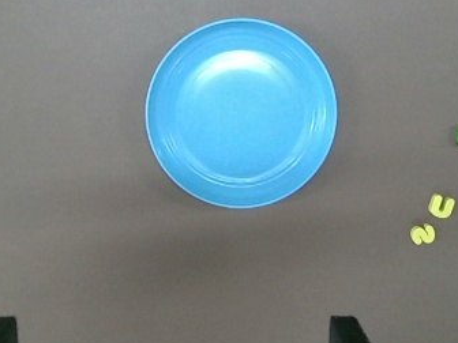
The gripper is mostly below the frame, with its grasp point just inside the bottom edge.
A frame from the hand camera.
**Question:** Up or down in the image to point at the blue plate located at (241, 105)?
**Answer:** up

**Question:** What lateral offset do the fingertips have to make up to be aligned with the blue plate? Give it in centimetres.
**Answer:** right: 4.5 centimeters

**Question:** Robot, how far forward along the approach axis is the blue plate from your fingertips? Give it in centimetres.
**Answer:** 40.4 centimeters

